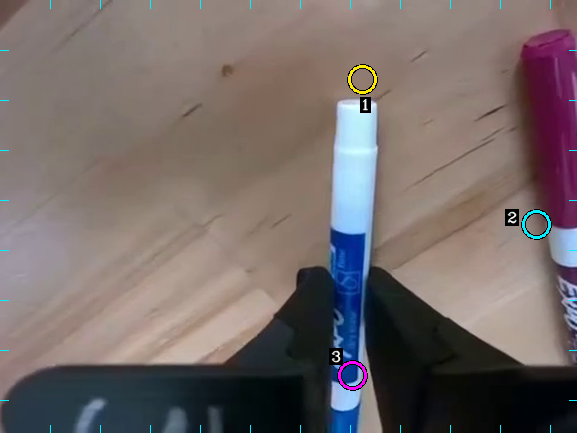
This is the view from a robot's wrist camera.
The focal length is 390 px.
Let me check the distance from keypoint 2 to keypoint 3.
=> 6.2 centimetres.
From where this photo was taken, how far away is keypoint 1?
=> 8.2 centimetres.
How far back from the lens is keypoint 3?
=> 10.2 centimetres.
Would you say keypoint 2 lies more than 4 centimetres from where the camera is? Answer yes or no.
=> Yes.
